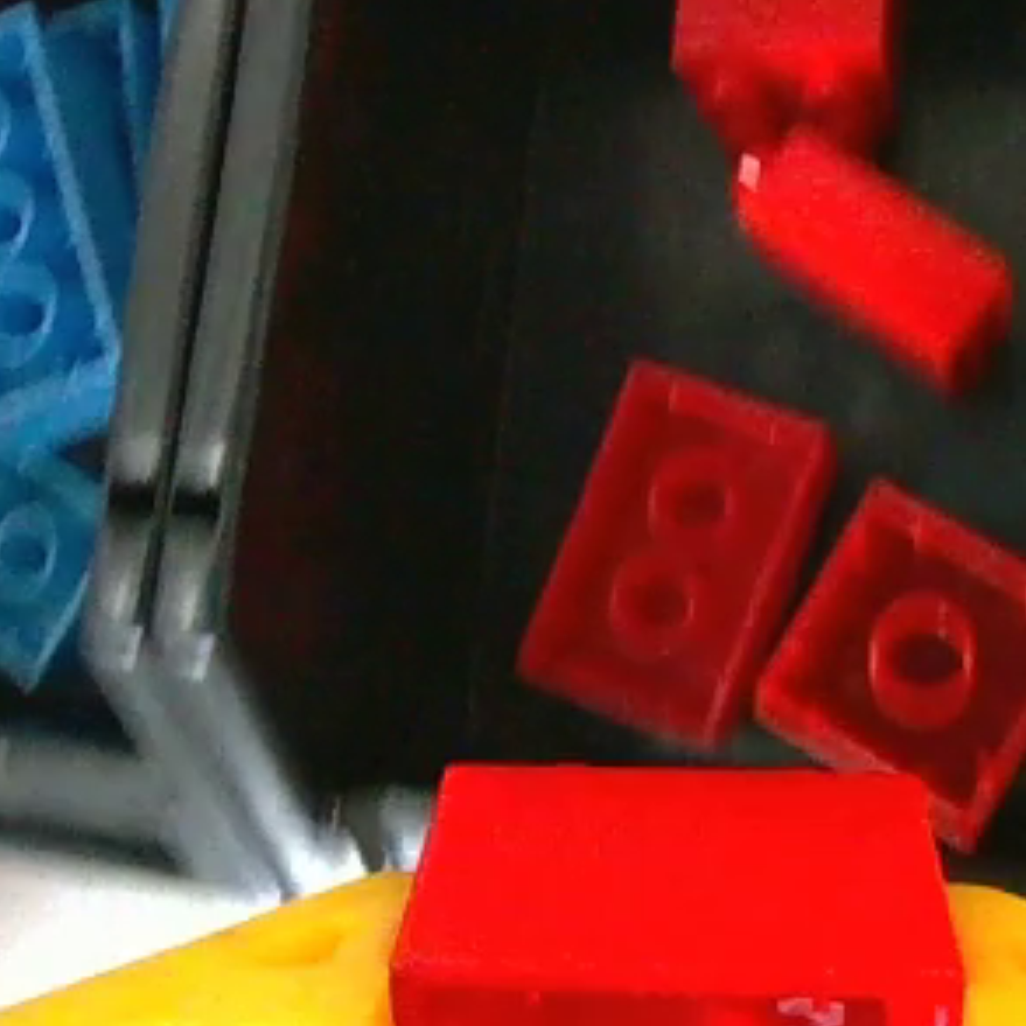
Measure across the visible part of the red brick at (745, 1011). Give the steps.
Actual span ≈ 3.0 cm
Opposite edges: (393, 1011), (961, 1011)
Span in pixels = 961 - 393 = 568 px
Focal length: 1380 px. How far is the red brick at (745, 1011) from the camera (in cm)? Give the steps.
Distance from the camera = focal length · actual span / span in pixels = 1380 · 3.0 / 568 = 7.3 cm
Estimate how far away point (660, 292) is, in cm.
23.4
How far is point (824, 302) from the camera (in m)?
0.226
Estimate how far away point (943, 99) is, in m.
0.227
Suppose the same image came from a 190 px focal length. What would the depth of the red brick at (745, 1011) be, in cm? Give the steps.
Distance from the camera = focal length · actual span / span in pixels = 190 · 3.0 / 568 = 1.0 cm
